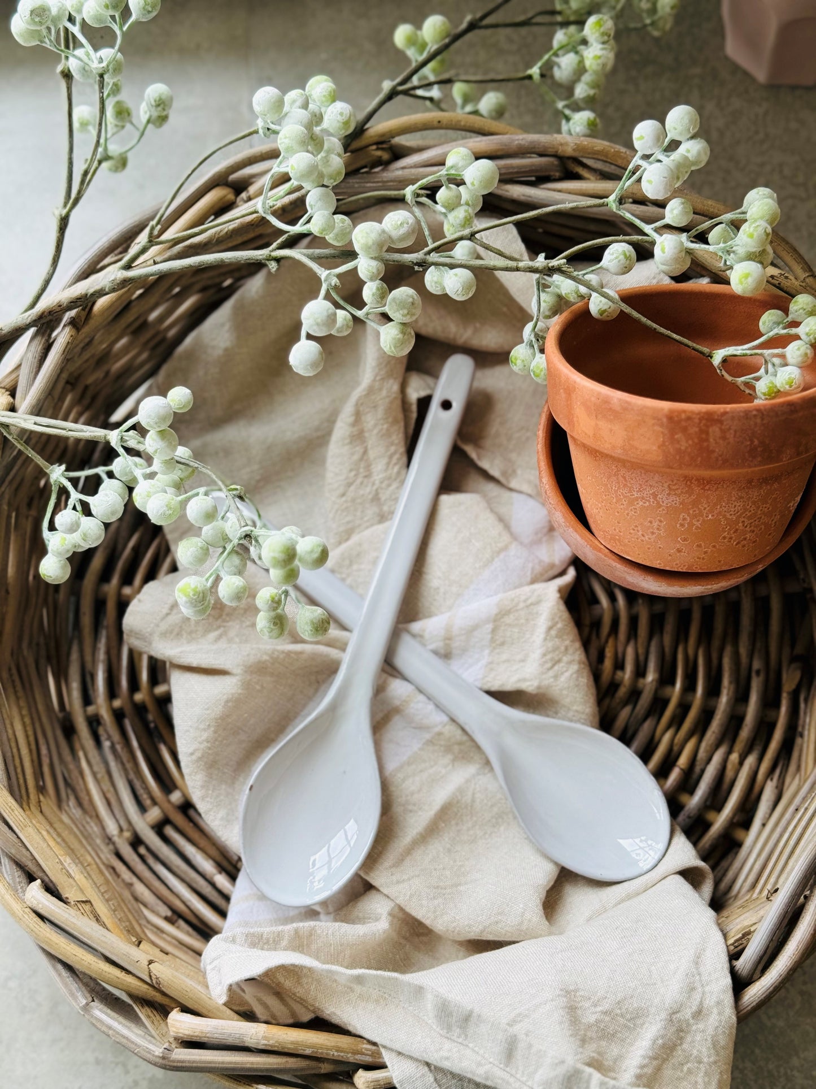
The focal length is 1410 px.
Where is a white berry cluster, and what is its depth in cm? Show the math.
Position in the image: (200, 510)
Opposite edges: (55, 466), (328, 621)
Size in the image = √((328 - 55)² + (621 - 466)²) = 314 px
Physical size ≈ 10.0 cm
Distance = focal length · physical size / size in the image = 1410 · 10.0 / 314 = 44.9 cm
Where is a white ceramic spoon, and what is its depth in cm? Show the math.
Position in the image: (336, 738)
Opposite edges: (280, 899), (462, 355)
Size in the image = √((462 - 280)² + (899 - 355)²) = 574 px
Physical size ≈ 23.3 cm
Distance = focal length · physical size / size in the image = 1410 · 23.3 / 574 = 57.2 cm
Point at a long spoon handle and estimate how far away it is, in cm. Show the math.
Position in the image: (408, 527)
Opposite edges: (356, 690), (463, 358)
Size in the image = √((463 - 356)² + (690 - 358)²) = 349 px
Physical size ≈ 14.8 cm
Distance = focal length · physical size / size in the image = 1410 · 14.8 / 349 = 59.8 cm
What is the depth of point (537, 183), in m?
0.563
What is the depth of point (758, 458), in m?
0.479
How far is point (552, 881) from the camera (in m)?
0.558
